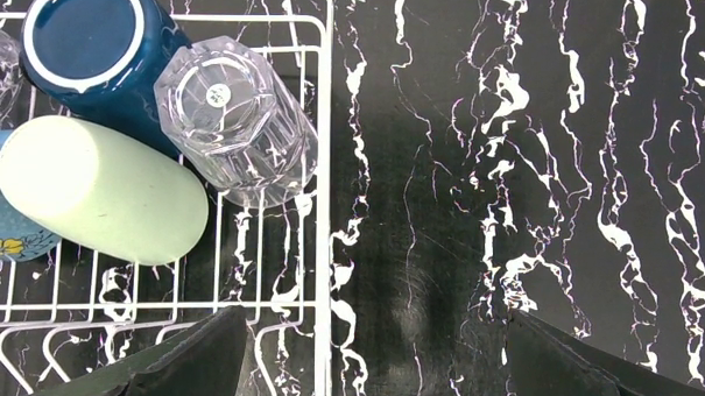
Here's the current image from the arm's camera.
1. With a gradient filter shading the upper part of the frame, which of the dark navy mug at pixel [99, 41] or the light blue mug at pixel [27, 240] receives heavier shading?
the dark navy mug
2. Compared with the dark navy mug at pixel [99, 41], does the light blue mug at pixel [27, 240] have more room between it and the photo's top edge?
yes
3. If this photo were rotated 90 degrees clockwise, would the dark navy mug at pixel [99, 41] end up nearer the top or bottom?
top
4. To push the dark navy mug at pixel [99, 41] off the farther of the photo's left and right edges, which side of it do I poke, left or right?
left
